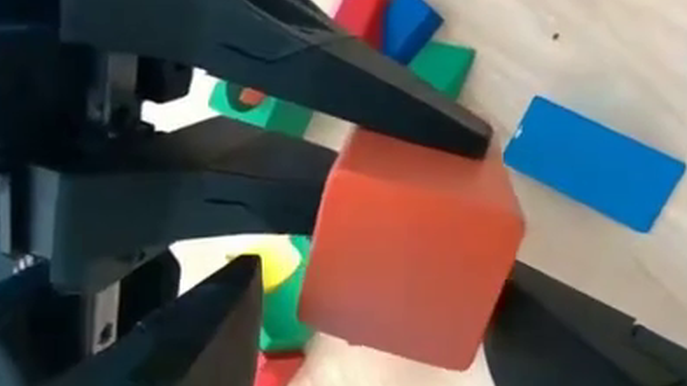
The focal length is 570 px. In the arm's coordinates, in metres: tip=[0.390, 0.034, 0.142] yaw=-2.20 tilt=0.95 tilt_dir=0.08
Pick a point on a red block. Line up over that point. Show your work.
Red block: pixel (360, 11)
Going straight down, the gripper lands at: (376, 278)
Error right in the image ≈ -0.091 m
Error up in the image ≈ 0.163 m
Image right, in the arm's axes = (cos(yaw), sin(yaw)) = (cos(-2.20), sin(-2.20)) = (-0.589, -0.808)
Image up, in the arm's axes = (-sin(yaw), cos(yaw)) = (0.808, -0.589)
Move = error right * image right + error up * image up = -0.091 * (-0.589, -0.808) + 0.163 * (0.808, -0.589) = (0.185, -0.022) m
Target = tip + move = (0.390, 0.034) + (0.185, -0.022) = (0.575, 0.012) m
Distance to move = sqrt(0.185^2 + (-0.022)^2) = 0.186 m
Lined up to begin with (within 0.02 m)? 0.186 >= 0.02, so no
